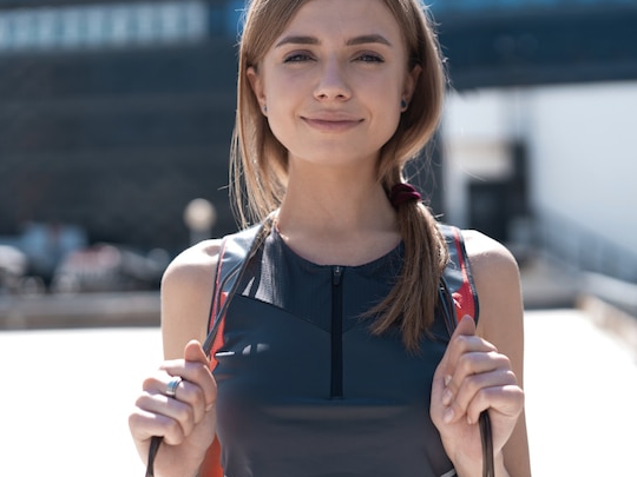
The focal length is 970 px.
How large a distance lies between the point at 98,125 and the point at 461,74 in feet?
44.6

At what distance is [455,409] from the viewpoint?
1806 mm

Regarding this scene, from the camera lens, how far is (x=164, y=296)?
7.03 feet

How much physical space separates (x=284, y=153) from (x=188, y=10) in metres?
34.7

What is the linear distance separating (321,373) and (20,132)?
1436 inches

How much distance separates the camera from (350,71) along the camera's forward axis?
206 cm

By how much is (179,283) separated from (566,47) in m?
33.4

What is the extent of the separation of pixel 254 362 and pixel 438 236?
0.51 metres

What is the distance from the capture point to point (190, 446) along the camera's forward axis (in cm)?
190

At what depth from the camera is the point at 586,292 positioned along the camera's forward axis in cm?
1783

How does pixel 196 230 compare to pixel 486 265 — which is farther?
pixel 196 230

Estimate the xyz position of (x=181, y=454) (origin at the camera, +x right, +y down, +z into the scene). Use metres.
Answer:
(-0.27, 0.42, 1.90)

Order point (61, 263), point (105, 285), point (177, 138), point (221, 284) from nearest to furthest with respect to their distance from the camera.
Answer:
point (221, 284)
point (105, 285)
point (61, 263)
point (177, 138)

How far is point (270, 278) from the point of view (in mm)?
2078

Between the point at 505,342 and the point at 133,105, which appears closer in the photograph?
the point at 505,342

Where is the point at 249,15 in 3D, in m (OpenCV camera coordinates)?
(-0.16, -0.51, 2.22)

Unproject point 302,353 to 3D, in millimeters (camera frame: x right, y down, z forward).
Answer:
(-32, 234, 1961)

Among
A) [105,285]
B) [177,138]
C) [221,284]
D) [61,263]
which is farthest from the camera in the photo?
[177,138]

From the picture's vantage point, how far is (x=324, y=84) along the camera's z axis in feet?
6.67

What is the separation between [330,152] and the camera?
2.12 metres

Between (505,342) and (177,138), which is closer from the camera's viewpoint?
(505,342)

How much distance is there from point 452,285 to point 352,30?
1.91ft

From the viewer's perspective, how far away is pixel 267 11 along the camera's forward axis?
2115mm
